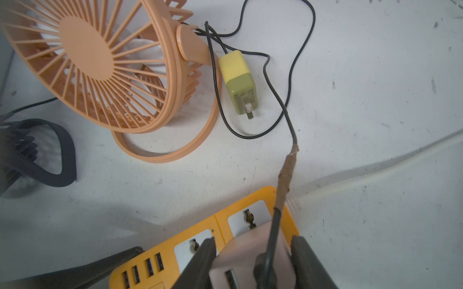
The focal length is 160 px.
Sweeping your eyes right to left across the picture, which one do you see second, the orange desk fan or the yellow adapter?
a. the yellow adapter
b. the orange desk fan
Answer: b
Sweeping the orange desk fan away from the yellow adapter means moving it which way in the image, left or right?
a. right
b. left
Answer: b
